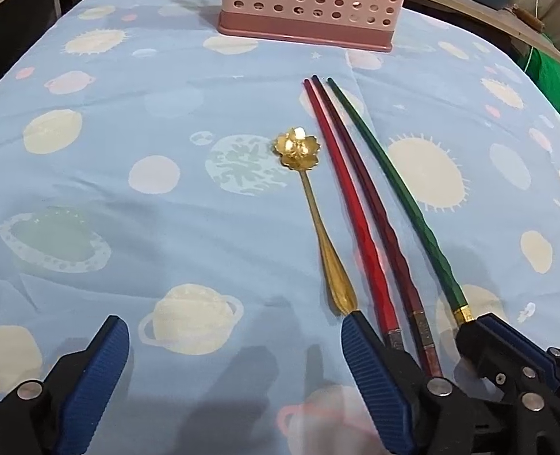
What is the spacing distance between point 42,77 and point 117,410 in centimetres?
27.2

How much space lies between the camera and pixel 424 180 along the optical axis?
220mm

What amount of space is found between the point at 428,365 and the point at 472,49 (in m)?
0.470

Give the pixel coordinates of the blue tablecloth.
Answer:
[117,240]

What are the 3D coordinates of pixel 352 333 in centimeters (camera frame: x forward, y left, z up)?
(11.4, -2.5, -3.5)

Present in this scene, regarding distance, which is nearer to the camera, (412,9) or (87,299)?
(87,299)

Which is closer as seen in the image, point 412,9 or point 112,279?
point 112,279

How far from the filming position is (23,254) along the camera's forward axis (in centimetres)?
14.5

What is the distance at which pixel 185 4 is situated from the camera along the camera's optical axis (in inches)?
13.56

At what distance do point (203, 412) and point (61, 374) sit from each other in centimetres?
6.8

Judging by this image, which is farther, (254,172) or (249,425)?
(254,172)

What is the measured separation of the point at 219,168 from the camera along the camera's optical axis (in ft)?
0.650

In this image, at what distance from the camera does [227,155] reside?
205mm

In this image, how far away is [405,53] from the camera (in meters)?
0.334

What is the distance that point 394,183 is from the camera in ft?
0.690

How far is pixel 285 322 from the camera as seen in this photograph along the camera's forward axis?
0.153m

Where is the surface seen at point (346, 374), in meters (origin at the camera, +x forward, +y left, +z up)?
(0.143, -0.030, -0.064)

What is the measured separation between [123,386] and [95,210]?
0.308 ft
